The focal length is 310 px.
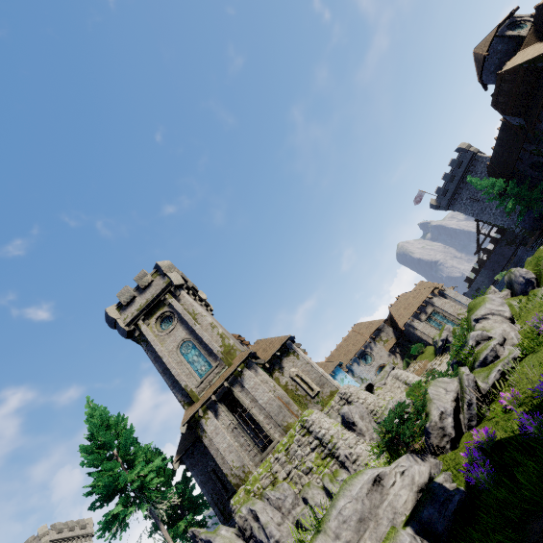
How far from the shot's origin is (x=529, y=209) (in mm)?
35420

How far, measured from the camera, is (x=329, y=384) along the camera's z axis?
2260 cm

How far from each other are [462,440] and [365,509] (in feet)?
14.9

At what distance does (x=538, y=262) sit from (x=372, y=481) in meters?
20.6

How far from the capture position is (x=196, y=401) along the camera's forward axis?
21965 millimetres

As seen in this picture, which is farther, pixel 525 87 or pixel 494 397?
pixel 525 87

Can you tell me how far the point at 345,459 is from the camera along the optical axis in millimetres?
15913

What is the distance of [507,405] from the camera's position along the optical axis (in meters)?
9.58

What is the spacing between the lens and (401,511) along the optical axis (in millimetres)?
7775

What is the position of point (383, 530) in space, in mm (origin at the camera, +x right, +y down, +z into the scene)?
(2791, 6452, 7450)

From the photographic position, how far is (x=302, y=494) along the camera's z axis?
1572cm

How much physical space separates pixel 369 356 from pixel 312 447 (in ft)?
82.9

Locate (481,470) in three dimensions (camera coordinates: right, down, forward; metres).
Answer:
(5.29, 5.04, 7.60)

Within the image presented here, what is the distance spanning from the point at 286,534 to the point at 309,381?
33.4ft

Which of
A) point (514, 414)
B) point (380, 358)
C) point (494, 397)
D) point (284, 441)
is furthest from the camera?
point (380, 358)

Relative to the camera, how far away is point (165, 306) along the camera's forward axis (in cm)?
2804

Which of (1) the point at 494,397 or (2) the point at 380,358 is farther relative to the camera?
(2) the point at 380,358

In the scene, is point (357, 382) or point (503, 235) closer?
point (357, 382)

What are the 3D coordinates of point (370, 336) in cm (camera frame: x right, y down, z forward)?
(1340, 896, 4147)

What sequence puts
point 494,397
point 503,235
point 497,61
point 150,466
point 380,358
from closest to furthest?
point 494,397 → point 150,466 → point 497,61 → point 380,358 → point 503,235

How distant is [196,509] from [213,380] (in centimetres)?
944

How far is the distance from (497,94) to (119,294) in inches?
1585

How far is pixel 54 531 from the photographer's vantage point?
176 feet
